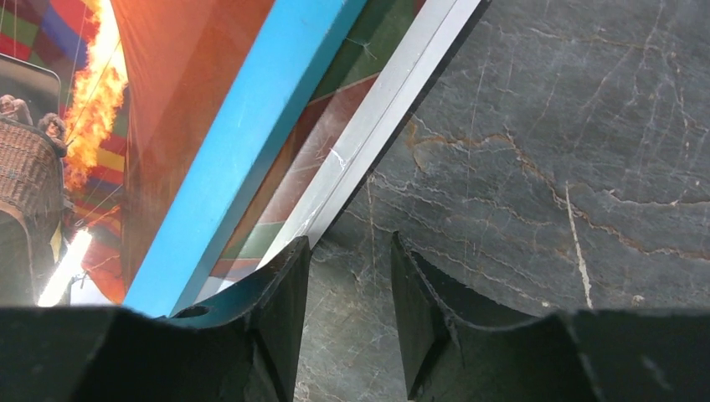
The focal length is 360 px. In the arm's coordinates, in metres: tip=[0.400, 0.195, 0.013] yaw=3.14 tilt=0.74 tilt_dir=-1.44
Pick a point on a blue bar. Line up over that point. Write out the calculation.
Blue bar: at (306, 25)
Going straight down, the gripper lands at: (351, 239)
Error right in the image ~ -0.015 m
Error up in the image ~ 0.084 m
Image right, in the arm's axes = (cos(yaw), sin(yaw)) = (cos(3.14), sin(3.14)) = (-1.000, 0.002)
Image up, in the arm's axes = (-sin(yaw), cos(yaw)) = (-0.002, -1.000)
Move = error right * image right + error up * image up = -0.015 * (-1.000, 0.002) + 0.084 * (-0.002, -1.000) = (0.015, -0.084) m
New position = tip + move = (0.400, 0.195) + (0.015, -0.084) = (0.415, 0.111) m
Distance to move = sqrt(0.015**2 + (-0.084)**2) = 0.085 m
Lined up before moving (within 0.02 m)? 0.085 >= 0.02, so no
